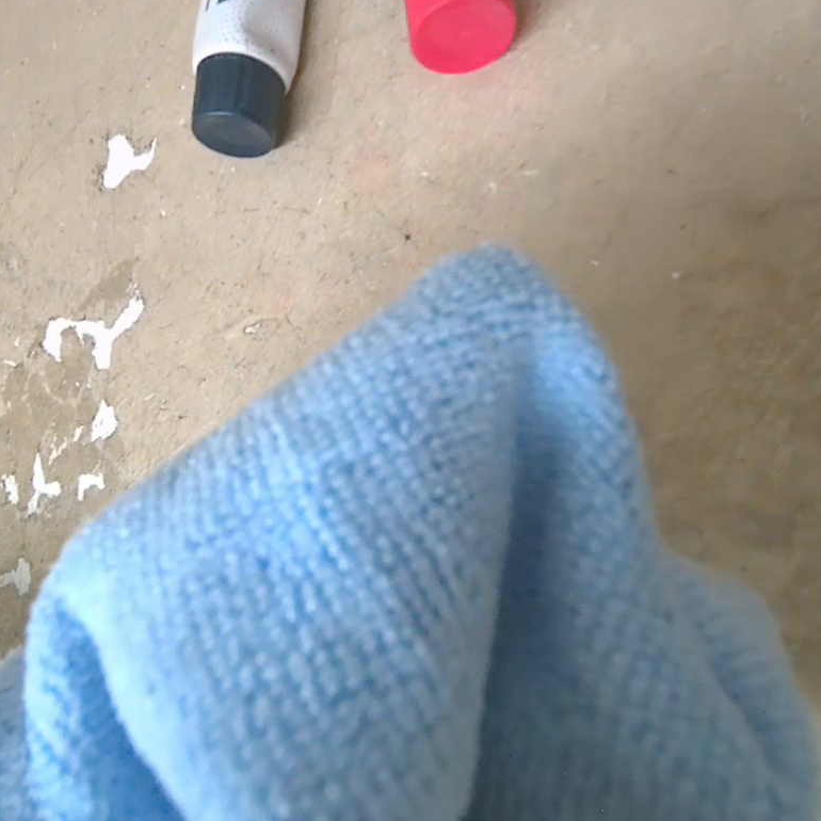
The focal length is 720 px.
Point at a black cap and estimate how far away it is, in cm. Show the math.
Position in the image: (240, 91)
Edge pixels: (194, 101), (284, 109)
Apparent size = sqrt((284 - 194)^2 + (109 - 101)^2) = 90 px
True size: about 2.7 cm
Distance = focal length * true size / apparent size = 720 * 2.7 / 90 = 21.6 cm
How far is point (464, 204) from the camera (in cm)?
19.7
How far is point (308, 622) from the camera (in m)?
0.066
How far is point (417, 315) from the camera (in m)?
0.081
